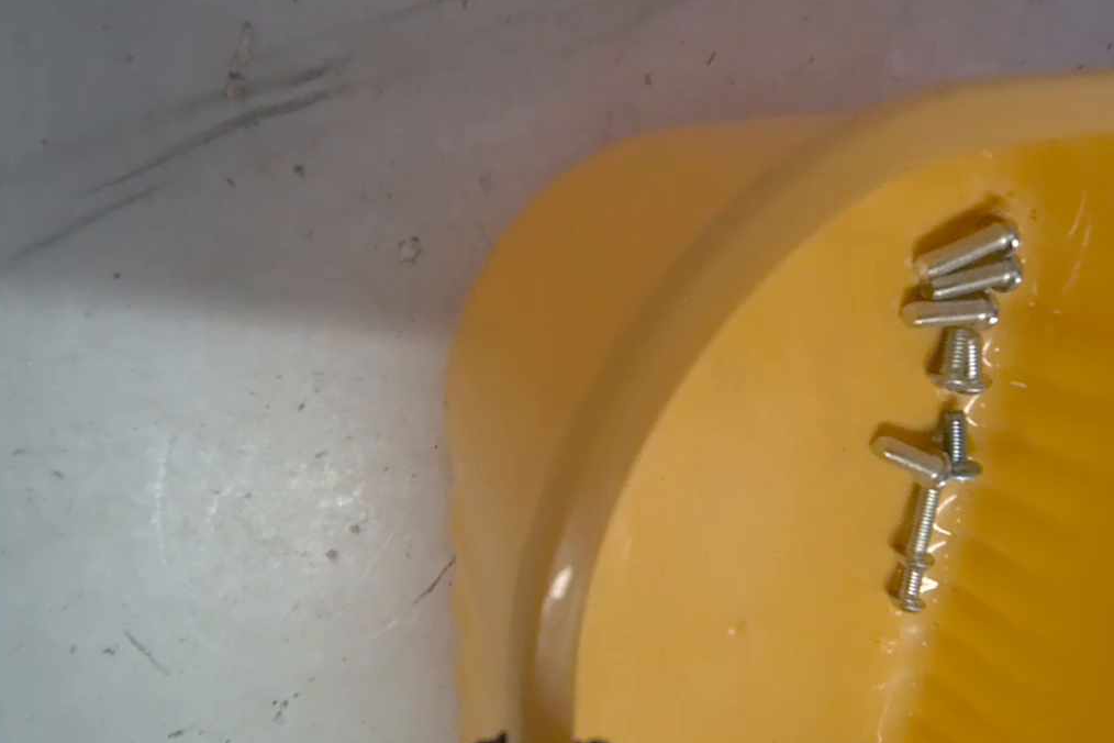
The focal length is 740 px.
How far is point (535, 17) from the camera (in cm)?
12.1
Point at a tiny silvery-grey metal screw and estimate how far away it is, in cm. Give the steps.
Location: (991, 240)
Edge pixels: (914, 267), (1016, 230)
Size in pixels = sqrt((1016 - 914)**2 + (267 - 230)**2) = 109 px
Real size ~ 2.3 cm
Distance from the camera = focal length * real size / size in pixels = 740 * 2.3 / 109 = 15.6 cm
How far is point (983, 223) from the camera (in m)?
0.163
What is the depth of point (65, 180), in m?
0.107
